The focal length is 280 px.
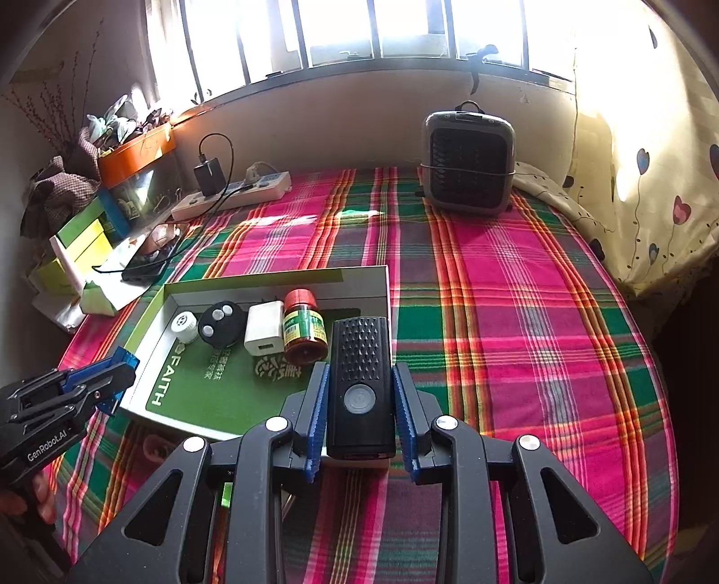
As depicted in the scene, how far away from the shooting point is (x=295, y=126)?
1.536ft

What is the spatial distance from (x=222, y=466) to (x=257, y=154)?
0.617 m

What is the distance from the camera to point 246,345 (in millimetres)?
200

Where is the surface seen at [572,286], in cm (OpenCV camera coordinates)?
(22.0, -1.5, 22.0)

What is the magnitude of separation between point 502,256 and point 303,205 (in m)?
0.290

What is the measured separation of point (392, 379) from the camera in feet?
0.352

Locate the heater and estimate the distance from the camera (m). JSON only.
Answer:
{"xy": [468, 162], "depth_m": 0.278}

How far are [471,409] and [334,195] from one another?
358 millimetres

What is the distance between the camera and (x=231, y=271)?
0.982ft

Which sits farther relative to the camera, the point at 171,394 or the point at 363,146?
the point at 363,146

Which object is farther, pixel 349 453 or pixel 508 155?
pixel 508 155

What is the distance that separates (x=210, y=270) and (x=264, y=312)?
14.8 centimetres

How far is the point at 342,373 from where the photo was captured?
0.360ft

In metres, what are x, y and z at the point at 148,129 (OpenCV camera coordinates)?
(-0.481, -0.395, 0.404)

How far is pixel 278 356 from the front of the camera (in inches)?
8.21

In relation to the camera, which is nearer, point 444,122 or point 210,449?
point 210,449

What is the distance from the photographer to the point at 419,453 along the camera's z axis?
0.223 feet

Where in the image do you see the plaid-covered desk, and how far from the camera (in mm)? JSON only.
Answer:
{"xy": [517, 315], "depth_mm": 210}

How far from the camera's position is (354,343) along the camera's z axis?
0.391 feet
